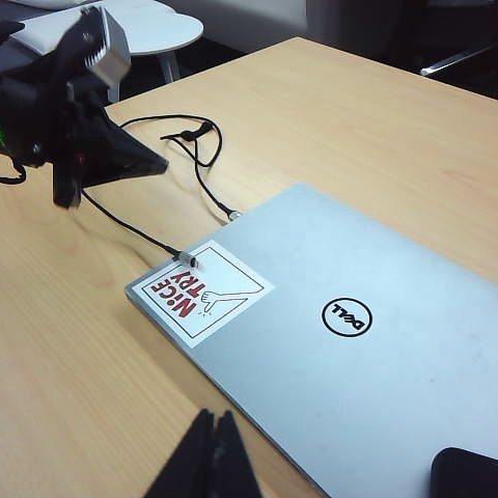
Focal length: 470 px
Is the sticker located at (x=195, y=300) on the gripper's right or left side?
I'd say left.
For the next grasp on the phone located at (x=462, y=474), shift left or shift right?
The answer is right.
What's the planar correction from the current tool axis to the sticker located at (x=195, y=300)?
In the gripper's own frame, pointing the fingers straight at the sticker located at (x=195, y=300) calls for a shift of 5.3 centimeters left and 16.6 centimeters down.
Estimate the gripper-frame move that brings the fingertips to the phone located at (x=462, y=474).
The fingertips will meet the phone located at (x=462, y=474) after a gripper-frame move of 12.2 centimeters right, 17.4 centimeters down and 10.5 centimeters forward.
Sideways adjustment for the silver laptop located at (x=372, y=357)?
8.8 centimeters right to line up with the silver laptop located at (x=372, y=357).
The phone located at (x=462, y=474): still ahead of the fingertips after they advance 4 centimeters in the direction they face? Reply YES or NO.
YES
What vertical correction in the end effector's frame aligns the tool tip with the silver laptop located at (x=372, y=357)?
The up/down offset of the silver laptop located at (x=372, y=357) from the tool axis, in gripper coordinates, is 17.3 centimeters down.
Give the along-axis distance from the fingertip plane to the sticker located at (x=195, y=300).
Approx. 25.5 centimeters.
